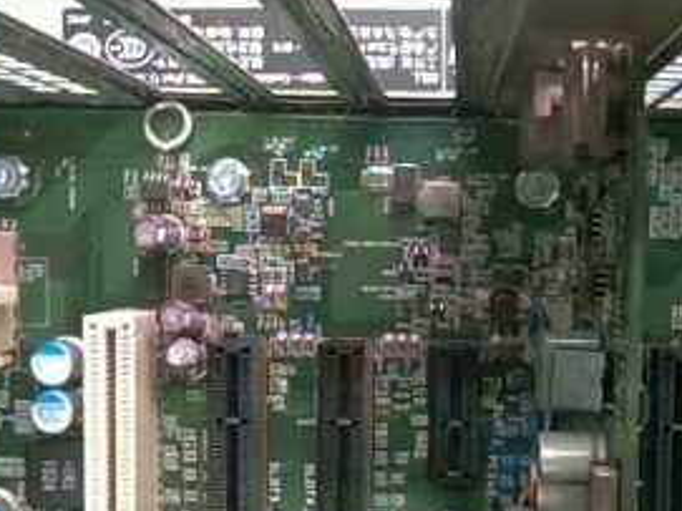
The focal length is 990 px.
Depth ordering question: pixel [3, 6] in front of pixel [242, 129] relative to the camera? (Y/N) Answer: Y
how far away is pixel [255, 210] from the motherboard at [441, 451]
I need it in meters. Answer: Around 0.057 m.
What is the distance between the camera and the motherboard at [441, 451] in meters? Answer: It's roughly 0.184 m from the lens.
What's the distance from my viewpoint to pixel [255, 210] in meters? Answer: Pixel [255, 210] sits about 0.192 m away.
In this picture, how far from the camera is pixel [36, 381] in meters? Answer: Approximately 0.196 m.
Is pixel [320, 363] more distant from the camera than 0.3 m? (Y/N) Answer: N
